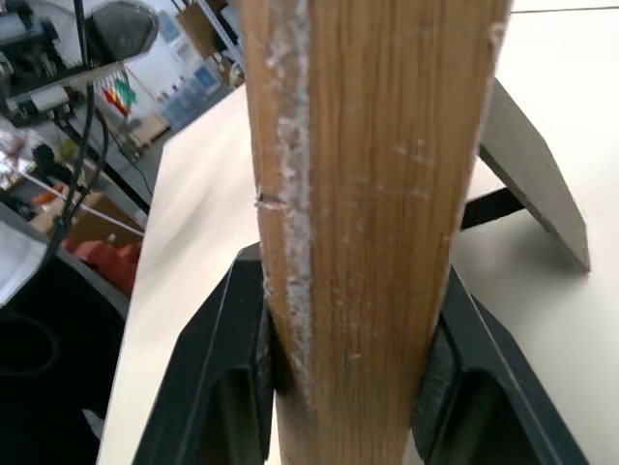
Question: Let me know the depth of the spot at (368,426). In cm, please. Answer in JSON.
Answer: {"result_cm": 6.8}

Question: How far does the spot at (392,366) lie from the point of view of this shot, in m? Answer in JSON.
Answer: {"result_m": 0.062}

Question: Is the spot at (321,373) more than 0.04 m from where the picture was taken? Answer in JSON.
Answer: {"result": true}

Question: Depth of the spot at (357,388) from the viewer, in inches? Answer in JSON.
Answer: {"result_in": 2.5}

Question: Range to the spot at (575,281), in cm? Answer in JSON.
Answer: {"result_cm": 13.4}

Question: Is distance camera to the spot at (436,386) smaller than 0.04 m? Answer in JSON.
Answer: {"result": false}

